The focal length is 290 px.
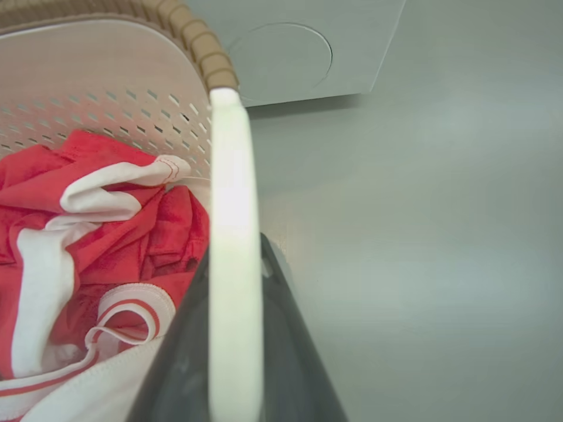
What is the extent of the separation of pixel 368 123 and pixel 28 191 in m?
0.256

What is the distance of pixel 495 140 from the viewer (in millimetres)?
250

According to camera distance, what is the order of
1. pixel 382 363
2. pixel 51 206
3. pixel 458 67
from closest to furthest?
pixel 51 206 < pixel 382 363 < pixel 458 67

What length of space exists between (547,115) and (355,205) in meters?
0.168

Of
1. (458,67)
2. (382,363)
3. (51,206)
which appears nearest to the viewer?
(51,206)

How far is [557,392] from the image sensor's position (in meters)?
0.191

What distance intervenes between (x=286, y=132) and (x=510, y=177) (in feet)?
0.587

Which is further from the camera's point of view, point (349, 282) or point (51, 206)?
point (349, 282)

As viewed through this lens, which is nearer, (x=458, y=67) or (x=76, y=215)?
(x=76, y=215)

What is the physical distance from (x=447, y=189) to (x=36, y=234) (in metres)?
0.282

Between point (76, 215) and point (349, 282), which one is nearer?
point (76, 215)

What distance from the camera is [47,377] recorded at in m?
0.123

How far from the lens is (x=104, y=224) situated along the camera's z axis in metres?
0.167

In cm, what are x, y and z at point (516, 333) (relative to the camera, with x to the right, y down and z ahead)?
(15.9, 8.3, 20.3)

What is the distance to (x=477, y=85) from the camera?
26.8 cm

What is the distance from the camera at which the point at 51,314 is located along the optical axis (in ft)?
0.428

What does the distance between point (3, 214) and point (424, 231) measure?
0.945ft

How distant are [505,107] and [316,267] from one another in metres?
0.203

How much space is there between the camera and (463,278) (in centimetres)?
21.8

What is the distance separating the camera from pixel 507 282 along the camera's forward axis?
214 millimetres

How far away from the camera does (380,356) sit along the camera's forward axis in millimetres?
204

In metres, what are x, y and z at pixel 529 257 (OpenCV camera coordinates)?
(0.176, 0.033, 0.218)

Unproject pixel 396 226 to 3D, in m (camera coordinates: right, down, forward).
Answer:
(0.089, 0.013, 0.235)
